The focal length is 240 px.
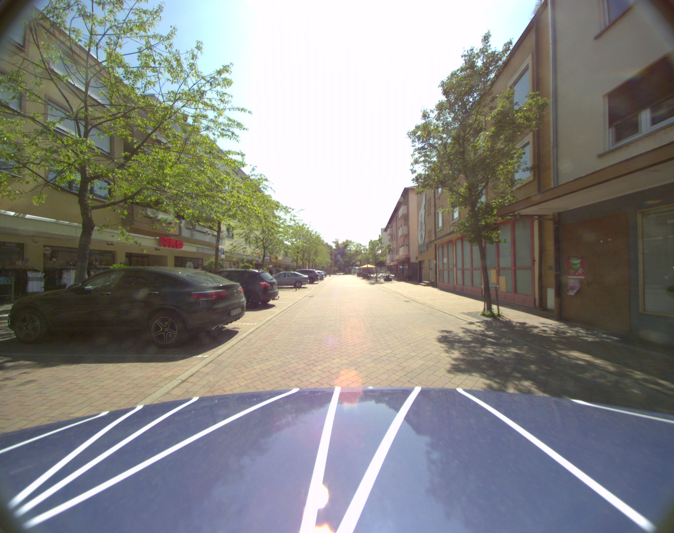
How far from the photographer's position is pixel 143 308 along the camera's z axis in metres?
4.57

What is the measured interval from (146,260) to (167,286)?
17.2m

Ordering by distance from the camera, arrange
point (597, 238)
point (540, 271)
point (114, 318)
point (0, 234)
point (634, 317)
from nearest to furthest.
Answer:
point (114, 318), point (634, 317), point (597, 238), point (540, 271), point (0, 234)

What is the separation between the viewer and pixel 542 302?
7931mm

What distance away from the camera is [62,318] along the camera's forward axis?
473 centimetres

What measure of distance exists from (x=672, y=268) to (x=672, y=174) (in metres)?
2.59

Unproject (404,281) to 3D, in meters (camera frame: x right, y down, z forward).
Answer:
(8.66, 1.63, 30.98)

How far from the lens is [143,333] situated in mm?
4547

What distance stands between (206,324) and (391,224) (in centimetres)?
5256

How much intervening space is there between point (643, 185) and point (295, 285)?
764 inches

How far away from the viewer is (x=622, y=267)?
16.8ft

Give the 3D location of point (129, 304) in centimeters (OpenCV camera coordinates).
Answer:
(-409, 69, 465)

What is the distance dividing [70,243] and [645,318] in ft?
64.9

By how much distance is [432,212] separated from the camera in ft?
69.4

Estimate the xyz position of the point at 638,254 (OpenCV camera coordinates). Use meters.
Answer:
(6.18, -0.30, 4.88)

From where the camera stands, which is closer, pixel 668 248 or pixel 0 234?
pixel 668 248

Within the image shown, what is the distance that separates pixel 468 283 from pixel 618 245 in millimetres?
8790

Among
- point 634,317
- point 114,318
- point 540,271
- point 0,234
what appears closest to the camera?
point 114,318

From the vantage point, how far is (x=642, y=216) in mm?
4808

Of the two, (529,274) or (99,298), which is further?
(529,274)

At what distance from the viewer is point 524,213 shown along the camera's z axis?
19.5 feet

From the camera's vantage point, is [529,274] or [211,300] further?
[529,274]

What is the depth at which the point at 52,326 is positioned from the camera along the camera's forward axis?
15.4 feet
